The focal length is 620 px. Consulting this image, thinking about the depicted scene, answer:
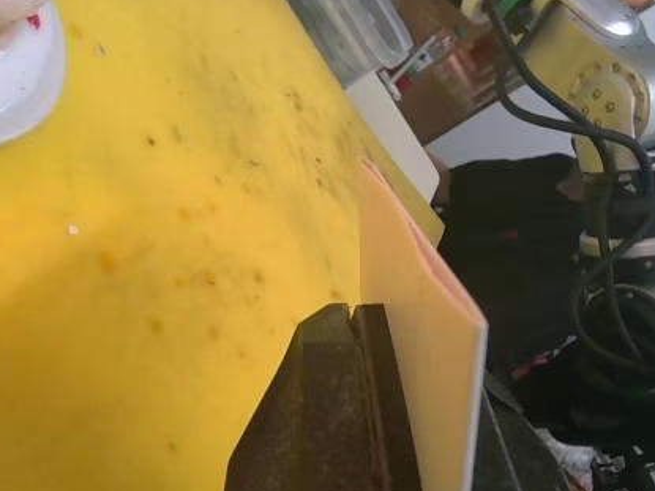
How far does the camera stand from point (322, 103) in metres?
0.393

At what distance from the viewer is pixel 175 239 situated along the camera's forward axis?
201 mm

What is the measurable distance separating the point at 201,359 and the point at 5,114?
0.084 m

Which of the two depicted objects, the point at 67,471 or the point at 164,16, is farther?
the point at 164,16

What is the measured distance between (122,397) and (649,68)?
29.6 centimetres

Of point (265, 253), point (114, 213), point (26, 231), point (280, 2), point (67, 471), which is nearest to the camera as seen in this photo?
point (67, 471)

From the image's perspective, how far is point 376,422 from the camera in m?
0.063

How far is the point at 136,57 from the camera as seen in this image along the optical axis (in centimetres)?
23.6

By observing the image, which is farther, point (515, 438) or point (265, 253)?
point (265, 253)

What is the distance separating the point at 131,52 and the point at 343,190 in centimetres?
14.6

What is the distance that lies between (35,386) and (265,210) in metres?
0.144

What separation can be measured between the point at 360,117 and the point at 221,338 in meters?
0.293

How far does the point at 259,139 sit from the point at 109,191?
118 mm

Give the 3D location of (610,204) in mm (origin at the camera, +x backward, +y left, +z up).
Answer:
(-357, -161, 23)

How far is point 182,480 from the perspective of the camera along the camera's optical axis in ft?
0.500

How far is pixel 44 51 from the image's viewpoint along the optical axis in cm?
17.3

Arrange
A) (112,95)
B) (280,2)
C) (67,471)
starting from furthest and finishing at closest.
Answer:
(280,2), (112,95), (67,471)

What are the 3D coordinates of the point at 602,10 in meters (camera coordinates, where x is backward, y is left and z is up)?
(-0.328, -0.142, 0.122)

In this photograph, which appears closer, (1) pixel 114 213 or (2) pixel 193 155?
(1) pixel 114 213

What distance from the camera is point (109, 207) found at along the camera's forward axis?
18.2 cm

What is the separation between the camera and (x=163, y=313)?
0.179 m

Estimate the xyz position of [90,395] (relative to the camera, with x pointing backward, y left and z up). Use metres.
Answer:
(-0.143, 0.055, -0.035)

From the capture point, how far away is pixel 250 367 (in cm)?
20.1
